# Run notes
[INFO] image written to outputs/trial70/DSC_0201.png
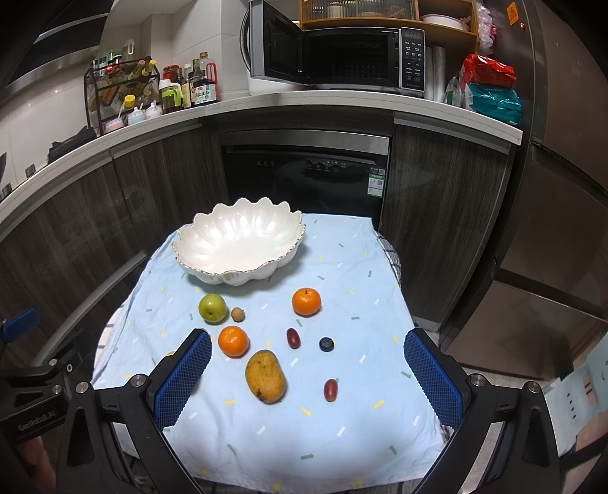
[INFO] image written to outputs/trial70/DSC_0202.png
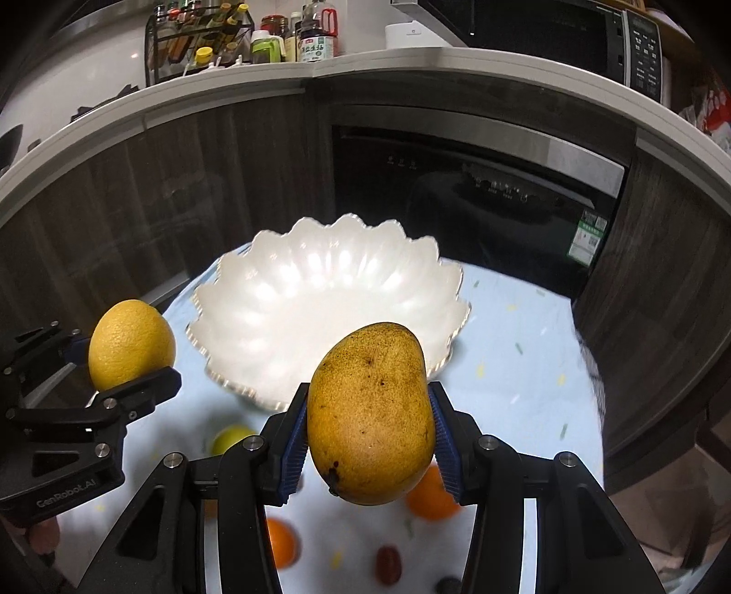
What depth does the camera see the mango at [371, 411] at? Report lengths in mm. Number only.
84
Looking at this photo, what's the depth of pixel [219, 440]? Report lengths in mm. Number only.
173
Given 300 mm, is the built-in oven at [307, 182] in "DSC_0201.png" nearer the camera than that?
No
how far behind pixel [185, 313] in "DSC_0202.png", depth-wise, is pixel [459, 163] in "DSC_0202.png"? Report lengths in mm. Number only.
95
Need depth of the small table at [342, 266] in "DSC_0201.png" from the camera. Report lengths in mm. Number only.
465
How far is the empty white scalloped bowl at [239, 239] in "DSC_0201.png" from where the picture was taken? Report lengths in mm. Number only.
545
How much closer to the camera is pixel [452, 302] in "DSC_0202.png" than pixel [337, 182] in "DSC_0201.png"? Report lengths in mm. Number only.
381
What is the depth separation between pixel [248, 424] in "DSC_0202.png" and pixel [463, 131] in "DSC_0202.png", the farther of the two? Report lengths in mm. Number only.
160
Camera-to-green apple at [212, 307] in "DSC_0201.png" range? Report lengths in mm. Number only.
346
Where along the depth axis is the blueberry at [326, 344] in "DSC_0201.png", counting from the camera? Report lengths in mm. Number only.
320
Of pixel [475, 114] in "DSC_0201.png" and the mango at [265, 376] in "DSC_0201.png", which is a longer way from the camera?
pixel [475, 114] in "DSC_0201.png"
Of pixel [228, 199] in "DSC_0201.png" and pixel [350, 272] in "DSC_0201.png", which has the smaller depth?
pixel [350, 272] in "DSC_0201.png"
